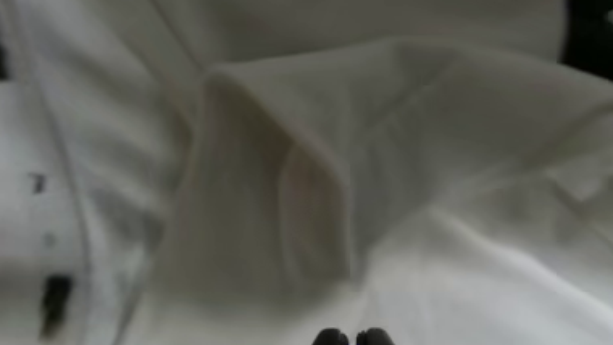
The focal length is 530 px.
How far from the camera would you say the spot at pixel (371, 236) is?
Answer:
The spot at pixel (371, 236) sits about 0.114 m away.
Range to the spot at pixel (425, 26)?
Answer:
0.107 m from the camera.
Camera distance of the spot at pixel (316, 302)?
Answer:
I'd say 0.117 m.
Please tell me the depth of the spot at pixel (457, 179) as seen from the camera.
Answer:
Estimated at 0.114 m.
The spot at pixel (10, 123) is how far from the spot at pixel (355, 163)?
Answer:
Approximately 0.071 m.
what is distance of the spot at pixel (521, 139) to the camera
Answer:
The camera is 0.112 m from the spot at pixel (521, 139).
